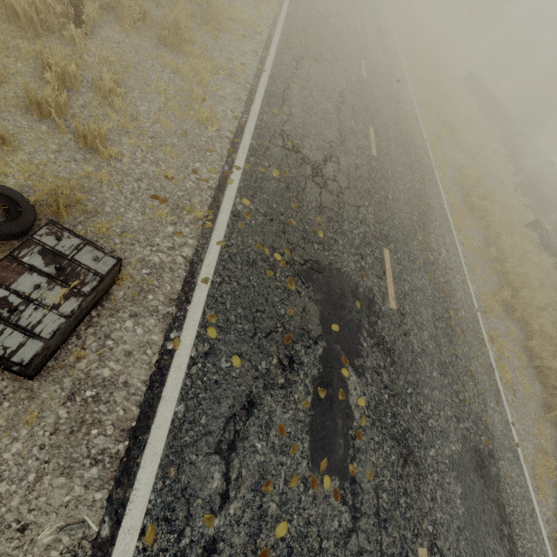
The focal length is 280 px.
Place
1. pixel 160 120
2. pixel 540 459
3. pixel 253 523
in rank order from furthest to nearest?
1. pixel 540 459
2. pixel 160 120
3. pixel 253 523

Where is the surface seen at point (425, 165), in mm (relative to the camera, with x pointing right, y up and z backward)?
(5401, 4151, -10258)

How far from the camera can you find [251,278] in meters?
4.17

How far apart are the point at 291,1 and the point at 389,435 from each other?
14409 mm

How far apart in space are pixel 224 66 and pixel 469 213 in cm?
1037

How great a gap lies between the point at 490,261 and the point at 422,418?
8194 millimetres

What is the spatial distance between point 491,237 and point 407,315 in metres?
7.58

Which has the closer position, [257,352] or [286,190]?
[257,352]

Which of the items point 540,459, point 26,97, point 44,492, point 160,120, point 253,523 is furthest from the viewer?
point 540,459

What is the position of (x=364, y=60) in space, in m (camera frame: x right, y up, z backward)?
(3.60, 9.16, -11.70)

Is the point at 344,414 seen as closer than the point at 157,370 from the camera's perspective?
No

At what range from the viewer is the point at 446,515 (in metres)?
4.06

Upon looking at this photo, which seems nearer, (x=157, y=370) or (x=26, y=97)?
(x=157, y=370)

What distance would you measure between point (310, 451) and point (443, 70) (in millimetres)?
27994

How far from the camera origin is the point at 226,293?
3.88 m

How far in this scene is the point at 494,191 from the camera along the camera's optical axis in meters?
13.2

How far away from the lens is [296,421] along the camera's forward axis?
354cm

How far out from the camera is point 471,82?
23.1 metres

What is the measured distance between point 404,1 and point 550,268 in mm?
29481

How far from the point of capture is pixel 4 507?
2.25m

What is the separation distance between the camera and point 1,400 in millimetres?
2486

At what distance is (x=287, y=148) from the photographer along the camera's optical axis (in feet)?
20.1
